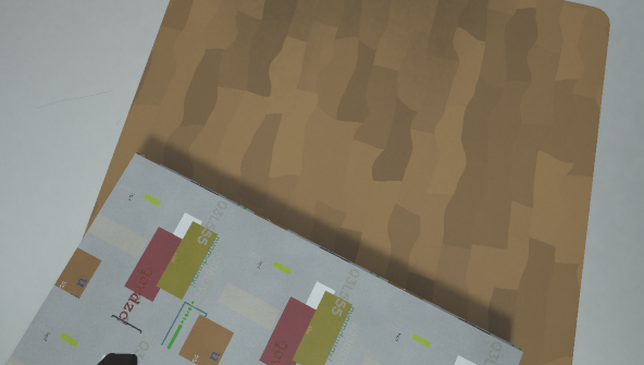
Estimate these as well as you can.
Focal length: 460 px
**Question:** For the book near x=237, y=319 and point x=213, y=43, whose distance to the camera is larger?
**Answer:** Farther: point x=213, y=43

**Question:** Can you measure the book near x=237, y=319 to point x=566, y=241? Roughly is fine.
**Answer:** Approximately 174 millimetres.

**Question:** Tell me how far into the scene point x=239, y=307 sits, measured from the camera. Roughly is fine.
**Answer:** Looks like 225 millimetres.

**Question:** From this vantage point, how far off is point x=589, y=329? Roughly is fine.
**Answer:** It's 240 millimetres away.

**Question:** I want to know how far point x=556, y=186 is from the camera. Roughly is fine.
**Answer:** Looks like 252 millimetres.

